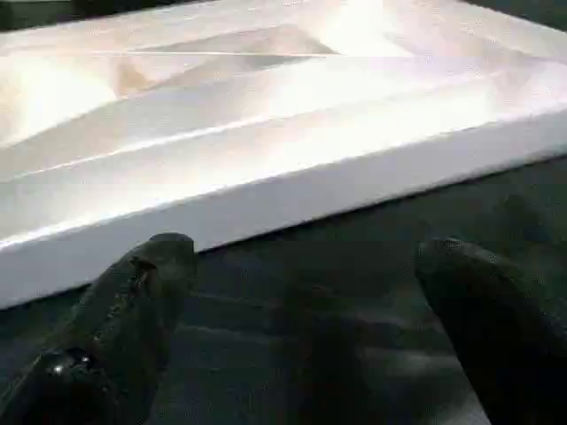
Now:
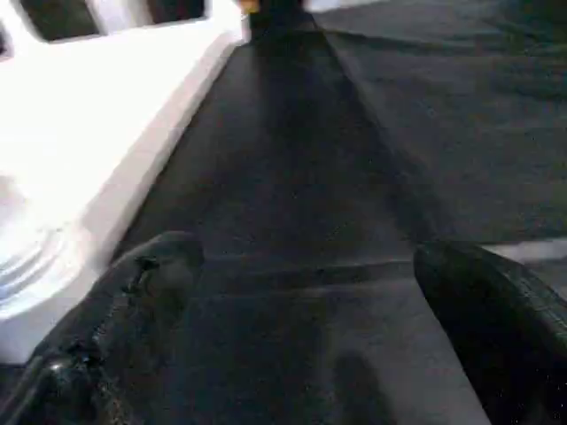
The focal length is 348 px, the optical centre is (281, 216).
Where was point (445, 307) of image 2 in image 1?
on the gripper
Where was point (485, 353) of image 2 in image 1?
on the gripper
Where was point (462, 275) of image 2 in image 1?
on the gripper
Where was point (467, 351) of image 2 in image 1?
on the gripper
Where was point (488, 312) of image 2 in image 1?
on the gripper
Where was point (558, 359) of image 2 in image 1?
on the gripper
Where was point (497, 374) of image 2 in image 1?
on the gripper
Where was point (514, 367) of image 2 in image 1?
on the gripper
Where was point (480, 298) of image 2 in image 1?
on the gripper
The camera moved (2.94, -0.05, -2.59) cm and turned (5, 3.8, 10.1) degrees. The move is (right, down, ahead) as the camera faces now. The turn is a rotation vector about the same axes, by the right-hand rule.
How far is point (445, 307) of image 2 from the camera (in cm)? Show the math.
Match in image 1: it moves with the camera, so can't triangulate
Depth by eye ~ 7.5 cm
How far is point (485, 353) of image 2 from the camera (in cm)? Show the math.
Match in image 1: it moves with the camera, so can't triangulate
Depth by eye ~ 6.4 cm
